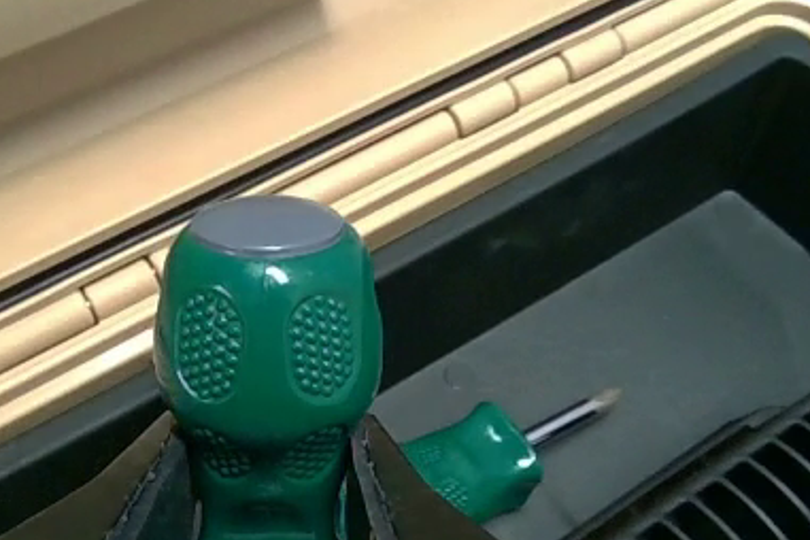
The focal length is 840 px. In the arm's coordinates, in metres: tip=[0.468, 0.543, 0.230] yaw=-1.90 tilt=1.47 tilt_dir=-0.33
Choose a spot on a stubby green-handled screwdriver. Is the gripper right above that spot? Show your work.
Stubby green-handled screwdriver: pixel (266, 319)
Going straight down, the gripper lands at: (271, 434)
Gap right in the image ≈ 0.001 m
Gap up in the image ≈ -0.003 m
Image right, in the arm's axes = (cos(yaw), sin(yaw)) = (cos(-1.90), sin(-1.90)) = (-0.323, -0.946)
Image up, in the arm's axes = (-sin(yaw), cos(yaw)) = (0.946, -0.323)
Move = gap right × image right + gap up × image up = 0.001 × (-0.323, -0.946) + (-0.003) × (0.946, -0.323) = (-0.003, 0.000) m
Goal = tip + move = (0.468, 0.543) + (-0.003, 0.000) = (0.465, 0.543) m
Length of the move = √((-0.003)² + 0.000²) = 0.003 m
Lined up (within 0.02 m)? 0.003 < 0.02, so yes
